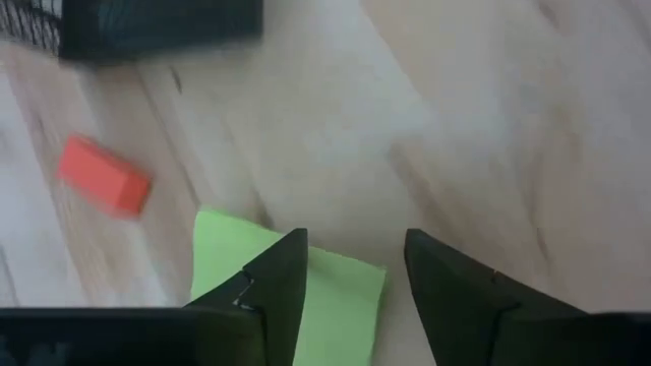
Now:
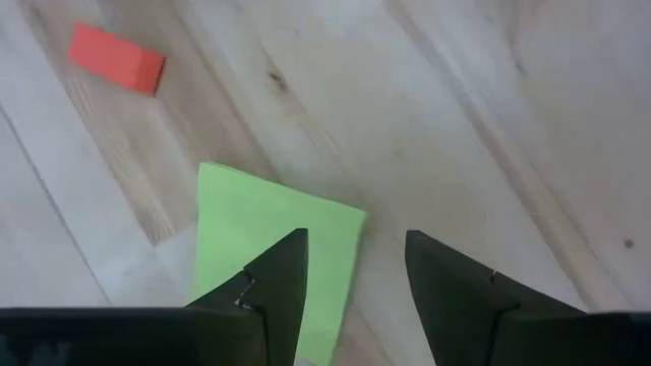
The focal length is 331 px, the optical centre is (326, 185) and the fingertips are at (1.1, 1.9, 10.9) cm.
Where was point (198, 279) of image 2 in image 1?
out of view
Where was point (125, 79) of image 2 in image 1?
[111, 198]
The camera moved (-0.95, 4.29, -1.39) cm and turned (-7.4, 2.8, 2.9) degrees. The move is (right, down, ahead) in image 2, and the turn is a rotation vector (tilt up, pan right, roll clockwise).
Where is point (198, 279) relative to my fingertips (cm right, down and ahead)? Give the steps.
Match in image 1: out of view, so can't triangulate
Depth ≈ 16.1 cm
Right of the camera = (x - centre x) × depth / focal length = (198 - 326) × 16.1 / 331 = -6.2 cm
Down from the camera = (y - centre y) × depth / focal length = (279 - 185) × 16.1 / 331 = 4.6 cm
From the fingertips = (right, down, depth) - fingertips = (-6.2, 4.6, 16.1) - (1.1, 1.9, 10.9) = (-7.3, 2.7, 5.2) cm
Between the fingers? no
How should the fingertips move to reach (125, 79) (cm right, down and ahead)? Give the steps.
Match in image 1: (111, 198)
Lens distortion: small
Without the rotation = (111, 198) rotated by (7.4, -2.8, -2.9) degrees = (87, 167)
Shift in y = 167 - 79 = 88 px
Pixels from centre = 167 - 185 = -18 px
Depth = (focal length × move down - pixels from centre × move ahead) / shift = (331 × 4.29 - (-18) × (-1.39)) / 88 = (1419.99 - 25.02) / 88 = 1394.97 / 88 = 15.9 cm
Right of the camera = (x - centre x) × depth / focal length = (125 - 326) × 15.9 / 331 = -9.7 cm
Down from the camera = (y - centre y) × depth / focal length = (79 - 185) × 15.9 / 331 = -5.1 cm
From the fingertips = (right, down, depth) - fingertips = (-9.7, -5.1, 15.9) - (1.1, 1.9, 10.9) = (-10.8, -7.0, 5.0) cm
Between the fingers? no
